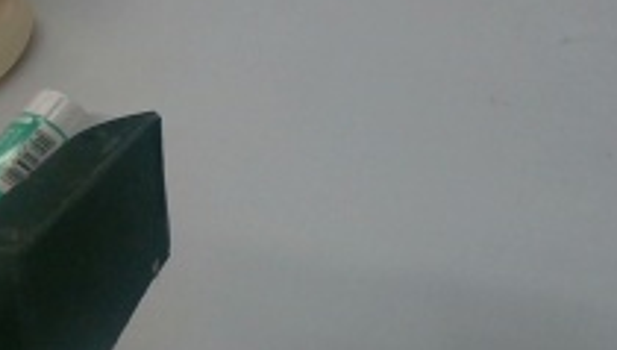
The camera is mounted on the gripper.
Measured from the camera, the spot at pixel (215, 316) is 8.9 inches away.
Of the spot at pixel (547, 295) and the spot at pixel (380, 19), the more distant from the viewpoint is the spot at pixel (380, 19).
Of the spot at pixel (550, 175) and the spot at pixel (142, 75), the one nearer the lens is the spot at pixel (550, 175).
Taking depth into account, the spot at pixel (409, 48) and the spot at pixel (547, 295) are 5.2 inches apart.
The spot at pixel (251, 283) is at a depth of 9.1 inches.
